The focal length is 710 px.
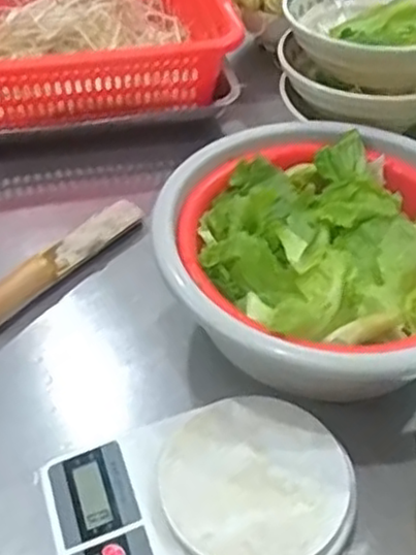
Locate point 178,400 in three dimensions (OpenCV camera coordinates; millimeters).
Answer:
(-25, 105, 609)

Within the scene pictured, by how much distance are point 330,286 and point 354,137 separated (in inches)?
6.96

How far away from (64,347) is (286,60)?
39.8 centimetres

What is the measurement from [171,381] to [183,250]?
0.116 meters

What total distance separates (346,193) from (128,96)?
0.318 metres

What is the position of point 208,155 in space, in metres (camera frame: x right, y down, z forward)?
(0.000, -0.117, 0.682)

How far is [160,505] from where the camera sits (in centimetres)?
51.2

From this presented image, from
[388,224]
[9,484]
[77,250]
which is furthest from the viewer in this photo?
[77,250]

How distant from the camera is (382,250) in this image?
613mm

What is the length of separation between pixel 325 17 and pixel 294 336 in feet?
1.544

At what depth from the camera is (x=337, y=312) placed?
22.88 inches

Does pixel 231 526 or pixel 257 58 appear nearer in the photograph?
pixel 231 526

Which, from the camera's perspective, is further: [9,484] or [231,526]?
[9,484]

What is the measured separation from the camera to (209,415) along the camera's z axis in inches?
22.09

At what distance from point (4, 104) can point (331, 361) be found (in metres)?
0.509

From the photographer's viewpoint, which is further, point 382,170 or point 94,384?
point 382,170

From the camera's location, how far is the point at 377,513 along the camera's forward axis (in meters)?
0.545

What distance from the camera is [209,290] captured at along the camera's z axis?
584 mm

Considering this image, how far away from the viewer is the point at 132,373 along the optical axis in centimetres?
62.9

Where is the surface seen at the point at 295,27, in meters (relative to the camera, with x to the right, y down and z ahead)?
(0.096, -0.275, 0.776)

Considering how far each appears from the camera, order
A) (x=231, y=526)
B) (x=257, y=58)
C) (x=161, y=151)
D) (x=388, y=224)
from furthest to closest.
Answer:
(x=257, y=58) → (x=161, y=151) → (x=388, y=224) → (x=231, y=526)

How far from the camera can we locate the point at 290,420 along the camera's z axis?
55.4 centimetres

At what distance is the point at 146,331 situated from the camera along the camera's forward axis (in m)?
0.661
